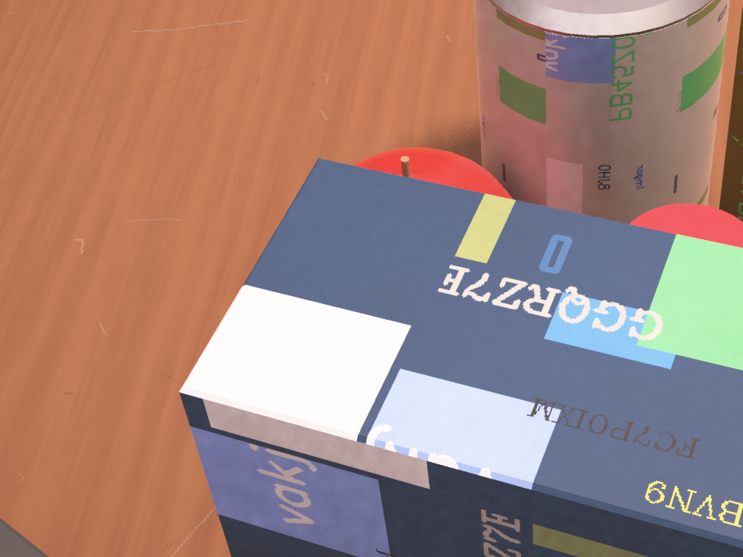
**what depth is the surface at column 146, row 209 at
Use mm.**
516

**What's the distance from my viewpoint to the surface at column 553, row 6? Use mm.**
395

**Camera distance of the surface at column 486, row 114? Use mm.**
446

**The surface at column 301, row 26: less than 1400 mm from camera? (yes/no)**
yes

